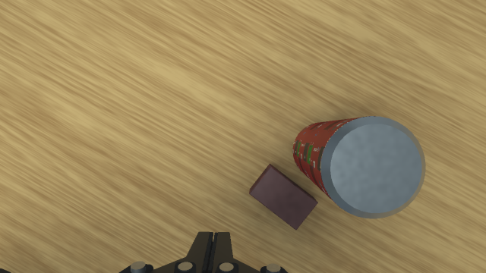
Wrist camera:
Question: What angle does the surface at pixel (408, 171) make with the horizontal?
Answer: About 0 degrees

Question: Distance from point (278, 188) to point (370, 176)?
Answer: About 12cm

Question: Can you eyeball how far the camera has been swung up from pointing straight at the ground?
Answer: About 3 degrees

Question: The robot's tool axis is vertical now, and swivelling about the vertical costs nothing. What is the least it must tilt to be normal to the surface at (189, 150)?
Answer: About 0 degrees

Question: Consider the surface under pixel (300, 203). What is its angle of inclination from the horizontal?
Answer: About 0 degrees

